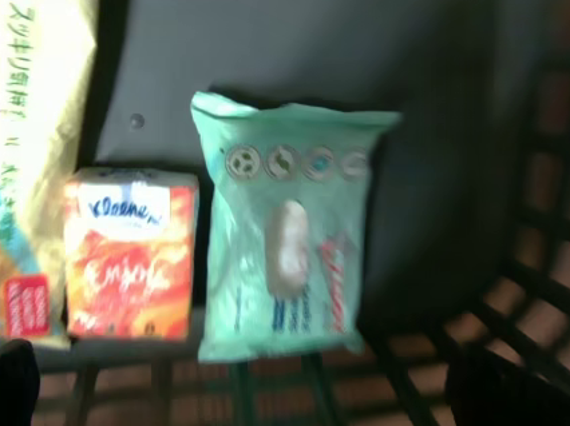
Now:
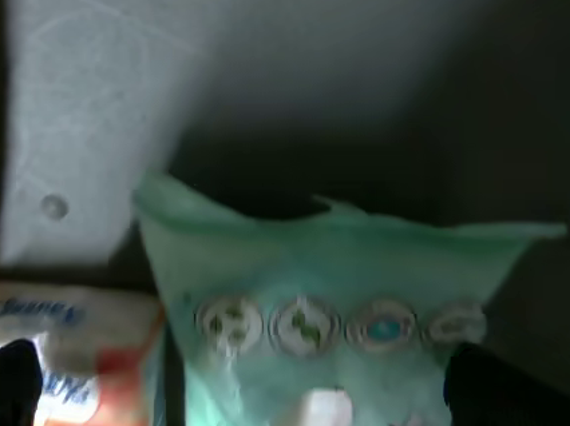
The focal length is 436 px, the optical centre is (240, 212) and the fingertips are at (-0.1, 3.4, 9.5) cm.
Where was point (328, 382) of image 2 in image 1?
[289, 195]
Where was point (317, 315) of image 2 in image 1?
[287, 154]
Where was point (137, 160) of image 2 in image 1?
[184, 95]
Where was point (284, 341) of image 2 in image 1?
[271, 169]
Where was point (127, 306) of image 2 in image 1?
[179, 175]
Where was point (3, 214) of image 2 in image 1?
[105, 127]
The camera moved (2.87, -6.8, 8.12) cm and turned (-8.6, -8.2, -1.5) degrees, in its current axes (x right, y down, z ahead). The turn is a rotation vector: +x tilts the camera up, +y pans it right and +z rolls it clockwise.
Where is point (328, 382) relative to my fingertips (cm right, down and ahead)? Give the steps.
Same point in image 1: (289, 195)
Lens distortion: small
Without the rotation = (289, 195) rotated by (8.6, 8.2, 1.5) degrees = (357, 129)
Parallax in y = 129 - 382 = -253 px
Pixels from centre = 129 - 212 = -83 px
Depth = (focal length · move down - pixels from centre · move ahead) / parallax = (436 · (-6.8) - (-83) · 8.12) / (-253) = (-2964.8 - (-673.96)) / (-253) = -2290.84 / (-253) = 9.1 cm
Right of the camera = (x - centre x) · depth / focal length = (328 - 240) · 9.1 / 436 = 1.8 cm
Down from the camera = (y - centre y) · depth / focal length = (382 - 212) · 9.1 / 436 = 3.5 cm
Offset = (right, down, depth) - fingertips = (1.8, 3.5, 9.1) - (-0.1, 3.4, 9.5) = (1.9, 0.1, -0.4) cm
Between the fingers? yes
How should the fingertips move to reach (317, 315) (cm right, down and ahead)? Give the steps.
Same point in image 1: (287, 154)
Lens distortion: small
Without the rotation = (287, 154) rotated by (8.6, 8.2, 1.5) degrees = (357, 85)
Parallax in y = 85 - 315 = -230 px
Pixels from centre = 85 - 212 = -127 px
Depth = (focal length · move down - pixels from centre · move ahead) / parallax = (436 · (-6.8) - (-127) · 8.12) / (-230) = (-2964.8 - (-1031.24)) / (-230) = -1933.56 / (-230) = 8.4 cm
Right of the camera = (x - centre x) · depth / focal length = (317 - 240) · 8.4 / 436 = 1.5 cm
Down from the camera = (y - centre y) · depth / focal length = (315 - 212) · 8.4 / 436 = 2.0 cm
Offset = (right, down, depth) - fingertips = (1.5, 2.0, 8.4) - (-0.1, 3.4, 9.5) = (1.6, -1.4, -1.1) cm
Between the fingers? maybe
